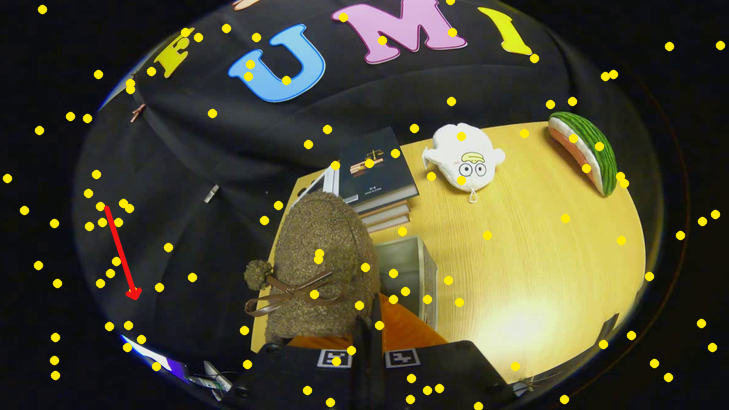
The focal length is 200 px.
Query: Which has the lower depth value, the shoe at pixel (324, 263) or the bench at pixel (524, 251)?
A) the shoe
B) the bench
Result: A)
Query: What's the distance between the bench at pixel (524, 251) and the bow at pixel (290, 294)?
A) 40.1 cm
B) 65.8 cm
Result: A)
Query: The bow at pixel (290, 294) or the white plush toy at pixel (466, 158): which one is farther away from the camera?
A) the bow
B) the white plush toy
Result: B)
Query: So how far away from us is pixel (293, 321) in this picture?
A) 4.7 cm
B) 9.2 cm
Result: B)
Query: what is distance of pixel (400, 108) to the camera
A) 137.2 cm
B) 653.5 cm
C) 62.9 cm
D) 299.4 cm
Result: C)
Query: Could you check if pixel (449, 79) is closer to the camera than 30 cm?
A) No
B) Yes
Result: A)
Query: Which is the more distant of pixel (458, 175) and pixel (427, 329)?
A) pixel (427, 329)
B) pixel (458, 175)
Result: B)
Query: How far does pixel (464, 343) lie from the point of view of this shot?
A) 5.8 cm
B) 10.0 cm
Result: A)
